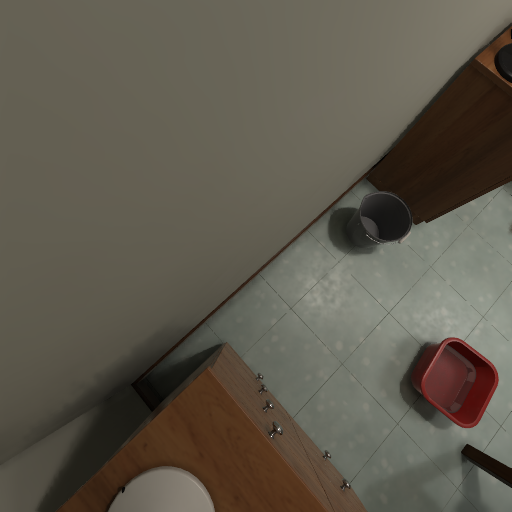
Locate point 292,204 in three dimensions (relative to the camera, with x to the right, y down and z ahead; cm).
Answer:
(9.4, -13.3, 65.8)

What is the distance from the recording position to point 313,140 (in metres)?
0.388

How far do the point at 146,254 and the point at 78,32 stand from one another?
0.683ft

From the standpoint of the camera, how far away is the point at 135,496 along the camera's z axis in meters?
0.475

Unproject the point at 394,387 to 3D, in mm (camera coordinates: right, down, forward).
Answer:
(744, 706, 1369)

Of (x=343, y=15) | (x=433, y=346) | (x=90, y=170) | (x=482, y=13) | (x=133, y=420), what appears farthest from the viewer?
(x=433, y=346)

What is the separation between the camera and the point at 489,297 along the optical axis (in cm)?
151.6

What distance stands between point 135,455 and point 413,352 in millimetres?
1446

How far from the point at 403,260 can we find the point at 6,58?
175.1 centimetres

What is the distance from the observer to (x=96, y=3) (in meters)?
0.094

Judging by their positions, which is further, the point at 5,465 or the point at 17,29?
the point at 5,465

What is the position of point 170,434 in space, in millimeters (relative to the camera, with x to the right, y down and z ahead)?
(-175, 365, 520)

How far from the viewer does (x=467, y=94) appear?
96.4 centimetres

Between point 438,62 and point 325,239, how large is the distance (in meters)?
1.003

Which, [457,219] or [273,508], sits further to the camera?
[457,219]

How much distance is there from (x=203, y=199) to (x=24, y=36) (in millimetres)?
191

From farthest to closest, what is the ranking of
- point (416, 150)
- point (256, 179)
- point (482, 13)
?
point (416, 150) > point (482, 13) > point (256, 179)

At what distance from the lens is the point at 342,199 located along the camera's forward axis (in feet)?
5.279

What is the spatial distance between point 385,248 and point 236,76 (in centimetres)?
159.5

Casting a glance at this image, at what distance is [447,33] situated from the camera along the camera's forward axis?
1.529ft

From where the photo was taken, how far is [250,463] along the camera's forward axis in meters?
0.517

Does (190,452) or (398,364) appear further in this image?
(398,364)

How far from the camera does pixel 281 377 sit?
4.421 feet
